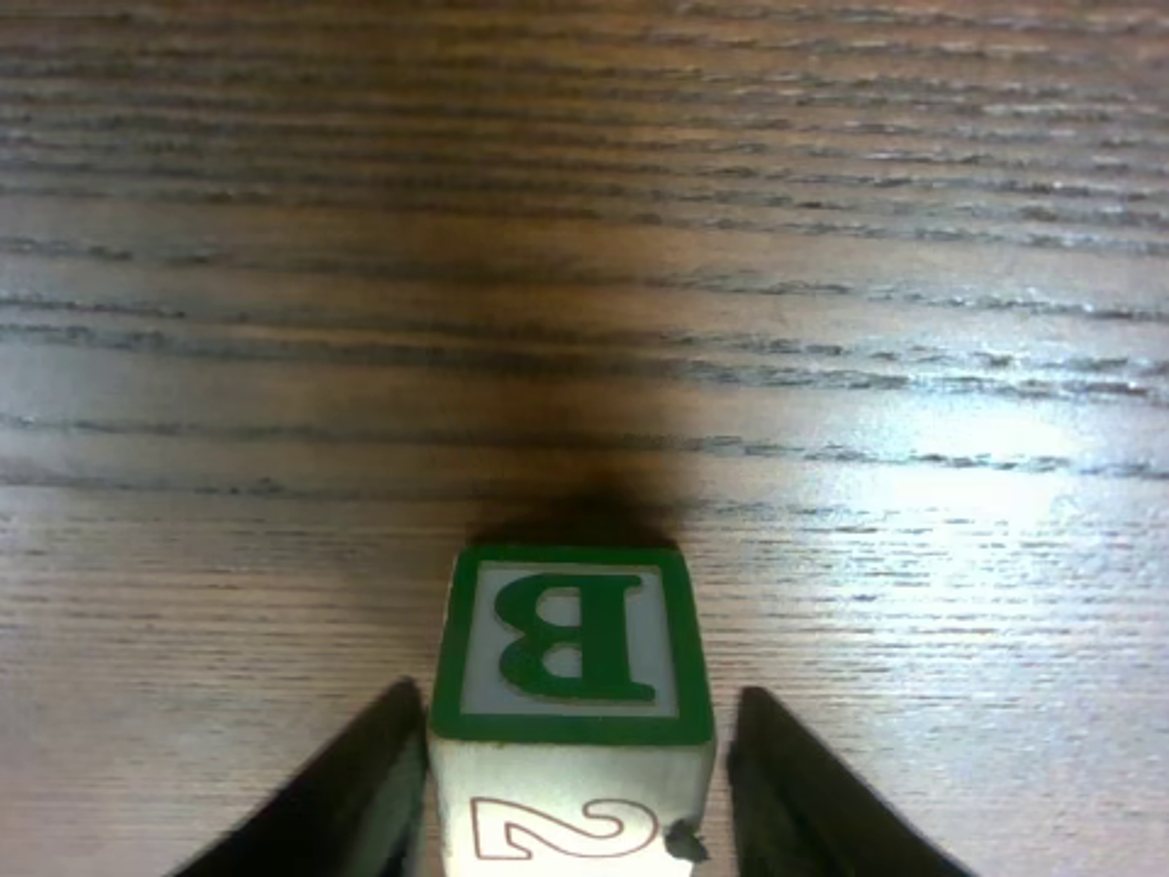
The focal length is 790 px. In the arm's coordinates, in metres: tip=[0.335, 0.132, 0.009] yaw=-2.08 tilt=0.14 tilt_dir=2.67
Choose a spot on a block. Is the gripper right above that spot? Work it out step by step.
Block: at (573, 746)
Going straight down, the gripper lands at: (573, 726)
Offset right in the image: about 0.000 m
Offset up in the image: about 0.012 m, after correcting for the viewing angle (in raw pixels, the point is below the landing spot)
Image right, in the arm's axes = (cos(yaw), sin(yaw)) = (cos(-2.08), sin(-2.08)) = (-0.487, -0.873)
Image up, in the arm's axes = (-sin(yaw), cos(yaw)) = (0.873, -0.487)
Move = offset right * image right + offset up * image up = 0.000 * (-0.487, -0.873) + 0.012 * (0.873, -0.487) = (0.010, -0.006) m
Goal = tip + move = (0.335, 0.132) + (0.010, -0.006) = (0.345, 0.126) m
Distance to move = sqrt(0.010^2 + (-0.006)^2) = 0.012 m
Lined up (within 0.02 m)? 0.012 < 0.02, so yes
